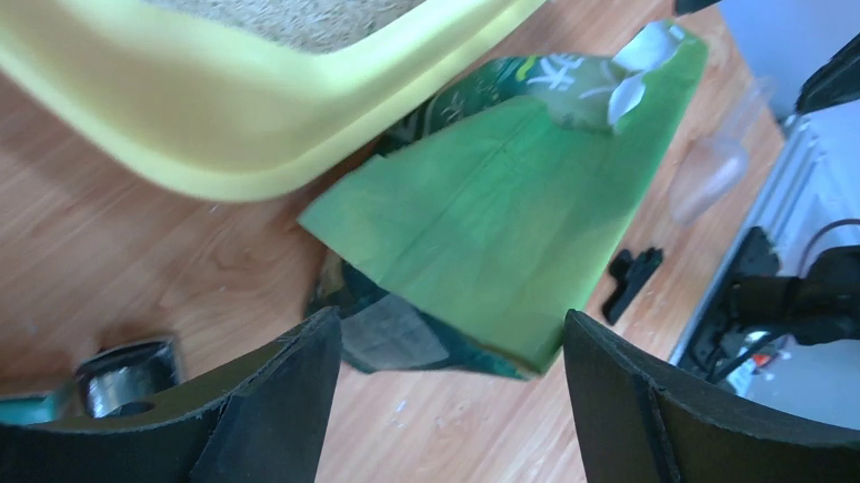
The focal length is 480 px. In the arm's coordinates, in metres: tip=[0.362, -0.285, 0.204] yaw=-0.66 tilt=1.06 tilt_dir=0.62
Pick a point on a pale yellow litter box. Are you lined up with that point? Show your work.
Pale yellow litter box: pixel (229, 113)
Where the gripper would land if it went straight down: (436, 315)
Error right in the picture ≈ -0.065 m
Error up in the picture ≈ 0.071 m
Picture right, in the arm's axes = (cos(yaw), sin(yaw)) = (cos(-0.66), sin(-0.66)) = (0.790, -0.613)
Picture up, in the arm's axes = (-sin(yaw), cos(yaw)) = (0.613, 0.790)
Move = error right × picture right + error up × picture up = -0.065 × (0.790, -0.613) + 0.071 × (0.613, 0.790) = (-0.008, 0.096) m
Goal = tip + move = (0.362, -0.285) + (-0.008, 0.096) = (0.354, -0.189) m
Distance to move = √((-0.008)² + 0.096²) = 0.096 m
Lined up (within 0.02 m)? 0.096 ≥ 0.02, so no
